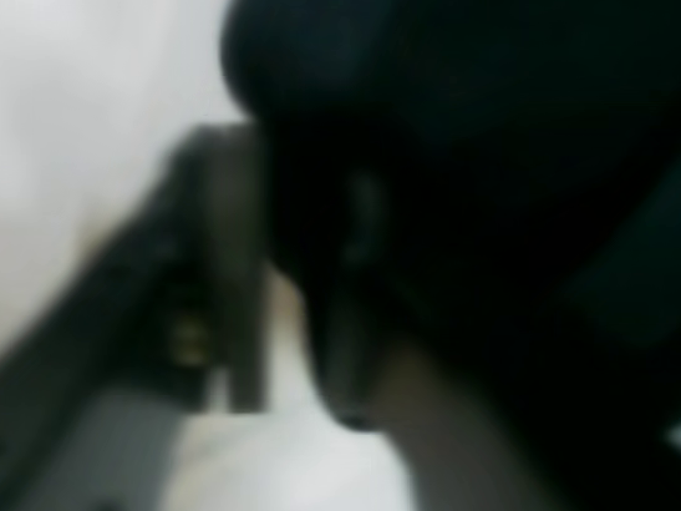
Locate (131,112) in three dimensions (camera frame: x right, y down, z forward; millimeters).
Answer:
(-57, -39, 179)

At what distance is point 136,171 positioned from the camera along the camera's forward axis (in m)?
0.179

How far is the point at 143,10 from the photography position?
17.7 cm

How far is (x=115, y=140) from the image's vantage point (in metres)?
0.180

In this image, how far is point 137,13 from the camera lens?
7.00 inches

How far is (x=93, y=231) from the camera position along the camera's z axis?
0.617 feet

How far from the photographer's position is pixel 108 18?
18.0 cm

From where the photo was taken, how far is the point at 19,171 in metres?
0.188

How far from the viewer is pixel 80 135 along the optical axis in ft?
0.601

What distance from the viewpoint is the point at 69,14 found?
182 mm
